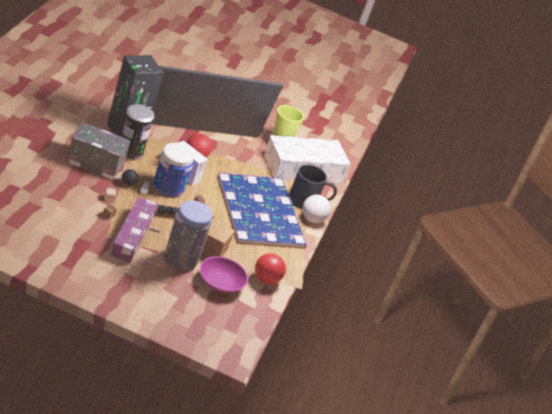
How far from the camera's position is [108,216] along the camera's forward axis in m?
2.56

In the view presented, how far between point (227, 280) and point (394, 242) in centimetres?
192.4

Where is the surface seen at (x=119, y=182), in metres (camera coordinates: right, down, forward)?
(-0.364, -0.057, 2.674)

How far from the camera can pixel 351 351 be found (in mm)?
3805

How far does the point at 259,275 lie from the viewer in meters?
2.52

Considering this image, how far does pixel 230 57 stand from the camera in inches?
128.82

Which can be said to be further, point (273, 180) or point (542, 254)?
point (542, 254)

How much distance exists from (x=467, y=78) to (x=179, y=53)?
2.67 metres

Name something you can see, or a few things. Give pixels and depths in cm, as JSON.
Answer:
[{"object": "laptop", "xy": [214, 102], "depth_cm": 285.7}, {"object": "box", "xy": [304, 153], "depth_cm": 288.2}]

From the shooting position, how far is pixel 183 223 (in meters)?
2.42

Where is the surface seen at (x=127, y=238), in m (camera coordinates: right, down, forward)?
(-0.319, 0.068, 2.467)

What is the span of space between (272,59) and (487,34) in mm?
2969

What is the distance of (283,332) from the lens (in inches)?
148.80

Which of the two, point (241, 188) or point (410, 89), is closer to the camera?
point (241, 188)

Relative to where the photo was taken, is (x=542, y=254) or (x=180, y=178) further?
(x=542, y=254)

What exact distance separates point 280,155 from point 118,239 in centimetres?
55.6

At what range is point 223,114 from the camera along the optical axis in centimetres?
289.8

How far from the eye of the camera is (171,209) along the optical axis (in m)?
2.61
